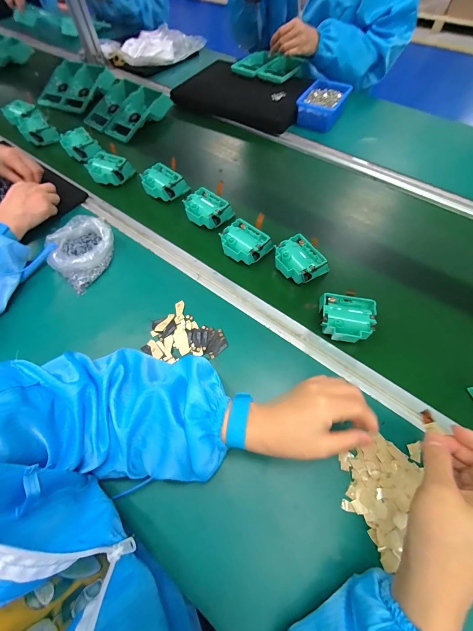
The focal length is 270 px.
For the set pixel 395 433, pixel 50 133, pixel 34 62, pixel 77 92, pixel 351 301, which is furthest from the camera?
pixel 34 62

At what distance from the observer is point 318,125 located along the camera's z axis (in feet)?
2.265

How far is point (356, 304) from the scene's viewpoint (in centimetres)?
40.5

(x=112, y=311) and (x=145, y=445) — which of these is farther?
(x=112, y=311)

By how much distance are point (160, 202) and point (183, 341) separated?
0.334 m

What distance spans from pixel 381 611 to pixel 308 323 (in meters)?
0.313

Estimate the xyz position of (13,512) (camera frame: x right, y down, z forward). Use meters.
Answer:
(-0.179, 0.158, 0.220)

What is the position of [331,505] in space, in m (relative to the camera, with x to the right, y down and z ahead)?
(0.110, 0.219, 0.317)

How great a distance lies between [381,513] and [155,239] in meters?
0.528

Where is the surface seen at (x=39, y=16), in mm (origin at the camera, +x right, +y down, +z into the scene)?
(-788, -1194, 1096)

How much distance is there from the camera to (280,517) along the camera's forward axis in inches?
12.50

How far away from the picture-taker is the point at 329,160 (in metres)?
0.641

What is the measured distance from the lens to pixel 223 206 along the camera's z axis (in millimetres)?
524

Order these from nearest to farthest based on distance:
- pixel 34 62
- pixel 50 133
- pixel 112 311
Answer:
1. pixel 112 311
2. pixel 50 133
3. pixel 34 62

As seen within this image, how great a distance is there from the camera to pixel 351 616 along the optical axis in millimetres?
243

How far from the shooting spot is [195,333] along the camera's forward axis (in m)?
0.418

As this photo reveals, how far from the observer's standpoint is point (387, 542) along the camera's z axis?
0.292 m

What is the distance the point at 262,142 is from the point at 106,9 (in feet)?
3.454

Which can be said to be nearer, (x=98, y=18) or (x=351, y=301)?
(x=351, y=301)

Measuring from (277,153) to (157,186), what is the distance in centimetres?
31.8

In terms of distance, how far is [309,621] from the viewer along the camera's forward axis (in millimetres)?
250

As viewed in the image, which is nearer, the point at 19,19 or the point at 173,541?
the point at 173,541

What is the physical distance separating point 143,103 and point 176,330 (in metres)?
0.695
